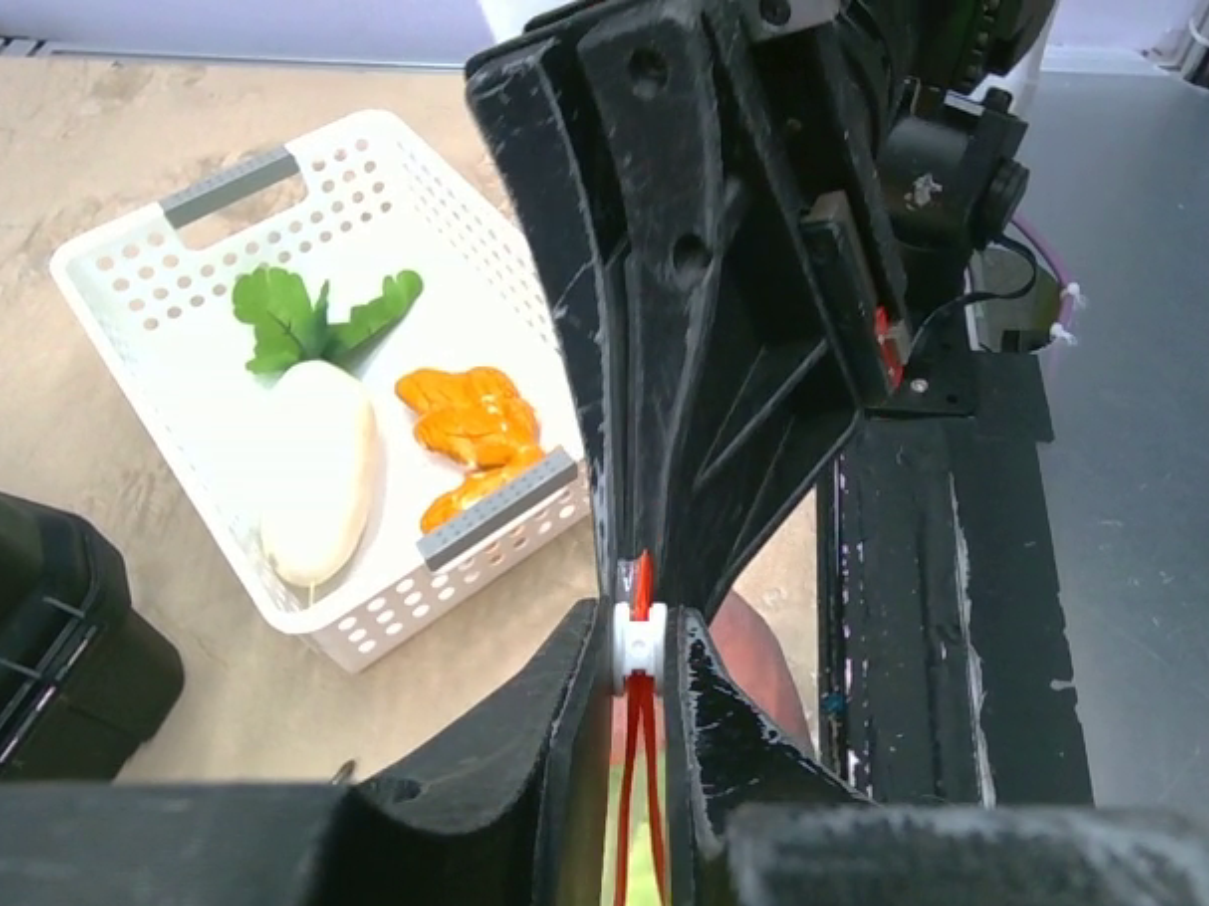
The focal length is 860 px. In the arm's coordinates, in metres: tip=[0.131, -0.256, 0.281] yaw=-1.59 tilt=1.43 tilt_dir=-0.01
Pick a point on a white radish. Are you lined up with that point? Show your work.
White radish: pixel (323, 439)
Spot straight below the gripper: (684, 883)
Error right in the picture ≈ -0.183 m
Error up in the picture ≈ 0.199 m
Picture right, in the arm's axes = (cos(yaw), sin(yaw)) = (cos(-1.59), sin(-1.59)) = (-0.019, -1.000)
Picture up, in the arm's axes = (-sin(yaw), cos(yaw)) = (1.000, -0.019)
Move = error right × picture right + error up × picture up = -0.183 × (-0.019, -1.000) + 0.199 × (1.000, -0.019) = (0.202, 0.179) m
New position = tip + move = (0.131, -0.256) + (0.202, 0.179) = (0.333, -0.077) m
Distance to move = √(0.202² + 0.179²) = 0.270 m
Lined up (within 0.02 m)? 0.270 ≥ 0.02, so no
